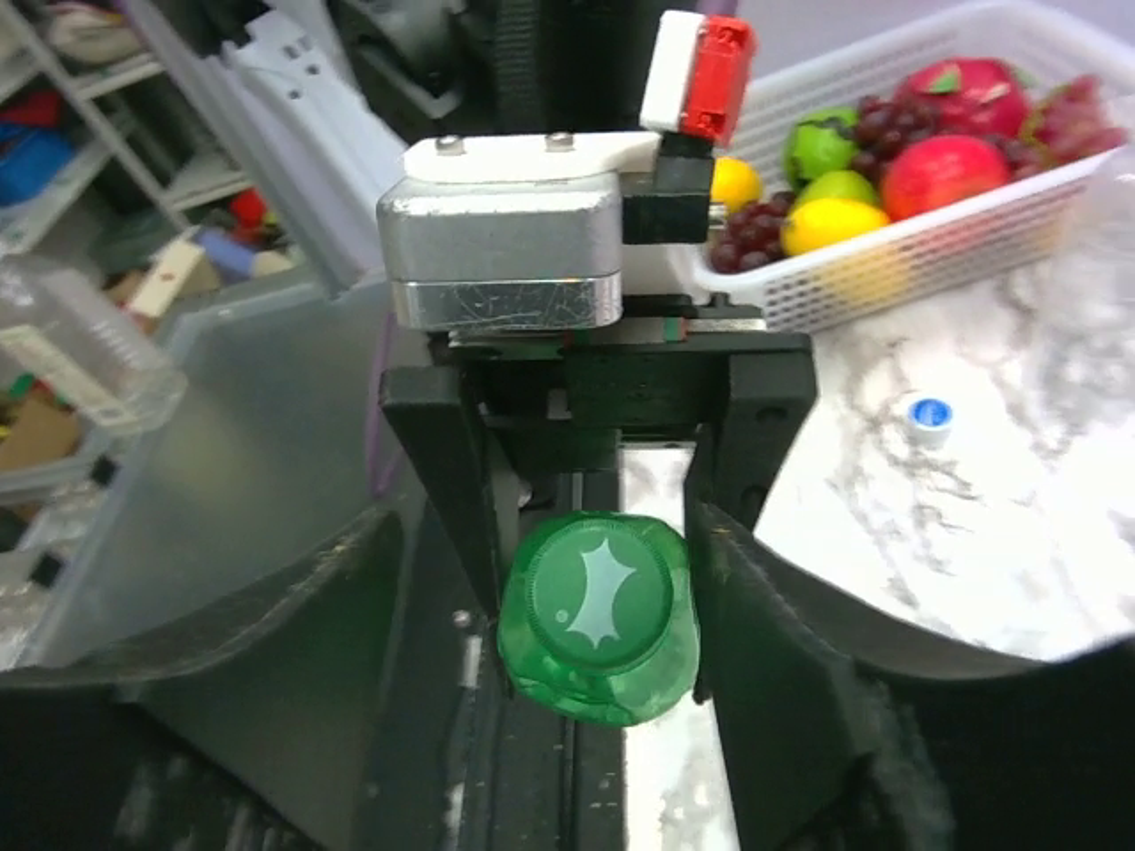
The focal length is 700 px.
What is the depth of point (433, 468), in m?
0.188
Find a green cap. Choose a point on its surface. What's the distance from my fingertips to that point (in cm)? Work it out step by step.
Where the fingertips would meet: at (543, 521), depth ≈ 14.9 cm
Green cap: at (596, 580), depth ≈ 13.3 cm
Forward = object depth − fingertip depth = 13.3 − 14.9 = -1.6 cm
Right of the fingertips ≈ 1.1 cm
Down from the fingertips ≈ 0.9 cm
Straight-line distance = √(forward² + right² + down²) = √((-1.6)² + 1.1² + 0.9²) = 2.1 cm
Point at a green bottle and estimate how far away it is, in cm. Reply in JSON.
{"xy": [596, 637], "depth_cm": 13.0}
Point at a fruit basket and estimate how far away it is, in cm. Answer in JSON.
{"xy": [995, 231], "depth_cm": 48.0}
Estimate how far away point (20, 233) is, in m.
1.929
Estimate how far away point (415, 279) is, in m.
0.119
